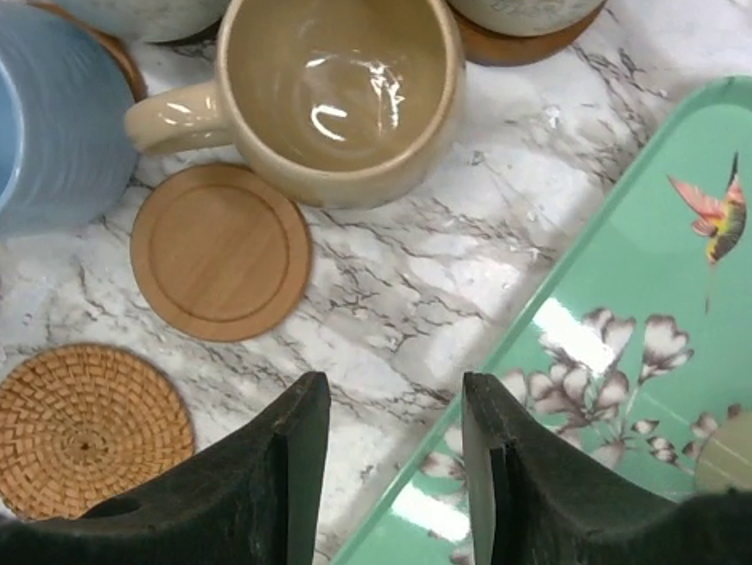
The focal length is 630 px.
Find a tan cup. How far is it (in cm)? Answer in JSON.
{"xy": [336, 87], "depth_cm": 30.7}
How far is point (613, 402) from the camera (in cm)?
34.3
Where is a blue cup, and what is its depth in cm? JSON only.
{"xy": [21, 151], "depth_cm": 22.1}
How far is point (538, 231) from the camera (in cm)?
33.3
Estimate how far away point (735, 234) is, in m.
0.336
